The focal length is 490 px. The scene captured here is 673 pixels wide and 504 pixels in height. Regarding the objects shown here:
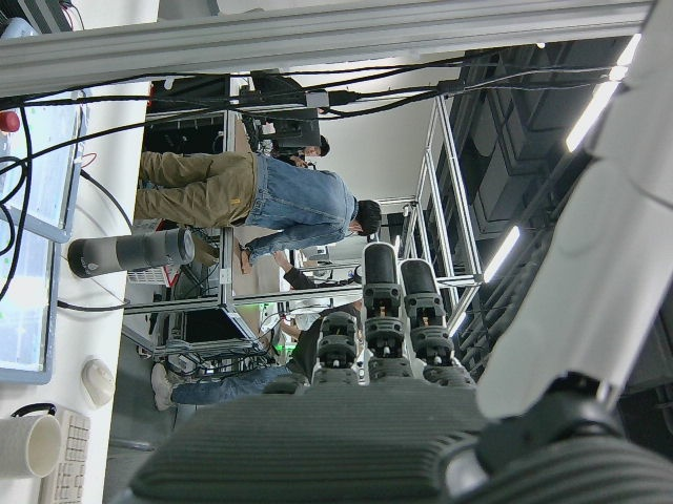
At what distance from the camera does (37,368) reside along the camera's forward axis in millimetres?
777

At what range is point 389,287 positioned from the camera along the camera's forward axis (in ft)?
0.793

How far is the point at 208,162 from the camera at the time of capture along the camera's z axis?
2361mm

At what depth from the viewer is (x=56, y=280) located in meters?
0.848

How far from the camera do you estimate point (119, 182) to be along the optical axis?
3.903ft

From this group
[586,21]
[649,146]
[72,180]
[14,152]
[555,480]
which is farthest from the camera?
[72,180]

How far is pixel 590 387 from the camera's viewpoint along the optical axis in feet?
0.347

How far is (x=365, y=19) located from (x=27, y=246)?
0.631 m

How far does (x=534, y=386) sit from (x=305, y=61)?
485 millimetres

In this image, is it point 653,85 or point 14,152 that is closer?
point 653,85

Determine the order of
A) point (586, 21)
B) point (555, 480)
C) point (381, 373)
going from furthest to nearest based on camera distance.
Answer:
point (586, 21)
point (381, 373)
point (555, 480)

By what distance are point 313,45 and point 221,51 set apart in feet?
0.322

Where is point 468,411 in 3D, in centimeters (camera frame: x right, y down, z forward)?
(3.5, 4.1, 13.0)

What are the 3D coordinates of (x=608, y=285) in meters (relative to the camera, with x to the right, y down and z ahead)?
(0.072, 0.008, 0.129)

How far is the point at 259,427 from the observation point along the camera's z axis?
118 millimetres

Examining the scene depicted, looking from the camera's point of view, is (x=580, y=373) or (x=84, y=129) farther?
(x=84, y=129)

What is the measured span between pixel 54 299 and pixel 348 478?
88.0 cm

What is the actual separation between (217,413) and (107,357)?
3.451ft

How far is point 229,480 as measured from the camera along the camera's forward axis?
0.106m

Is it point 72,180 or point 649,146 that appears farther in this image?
point 72,180

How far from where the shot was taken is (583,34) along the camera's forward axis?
0.520 metres

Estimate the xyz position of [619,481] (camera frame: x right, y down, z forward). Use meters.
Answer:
(0.055, 0.044, 0.095)

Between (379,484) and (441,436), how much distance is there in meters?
0.021
